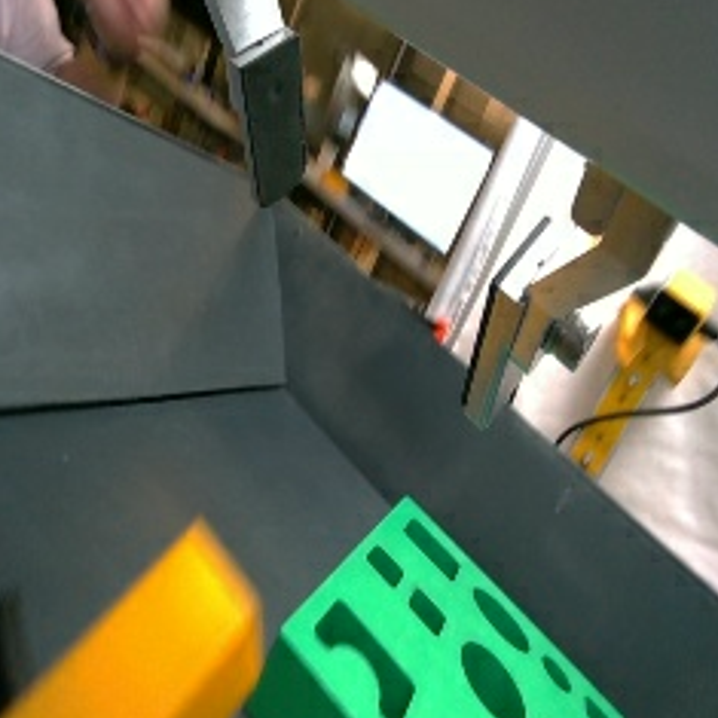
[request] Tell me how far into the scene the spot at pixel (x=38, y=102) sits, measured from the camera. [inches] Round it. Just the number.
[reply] 15
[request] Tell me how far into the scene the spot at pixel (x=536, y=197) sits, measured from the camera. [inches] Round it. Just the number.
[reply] 23
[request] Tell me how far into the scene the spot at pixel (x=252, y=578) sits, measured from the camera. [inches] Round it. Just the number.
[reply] 14
